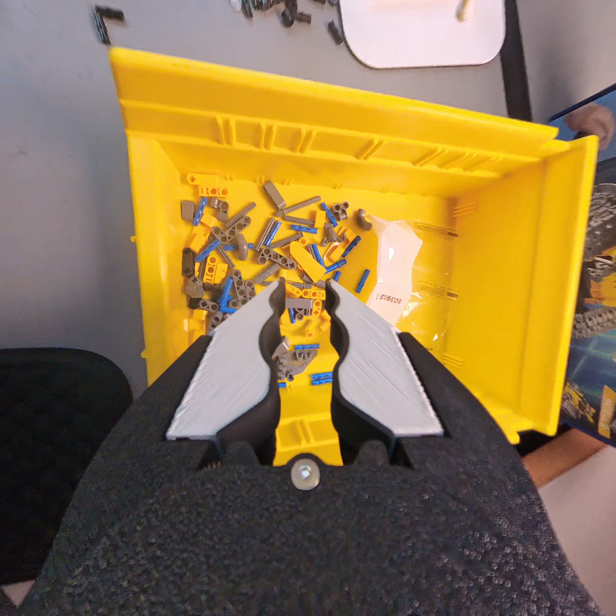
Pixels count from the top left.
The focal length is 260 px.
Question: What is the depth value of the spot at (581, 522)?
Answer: approximately 11.9 in

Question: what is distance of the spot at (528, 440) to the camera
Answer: approximately 12.2 in

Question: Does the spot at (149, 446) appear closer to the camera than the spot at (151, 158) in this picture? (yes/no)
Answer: yes

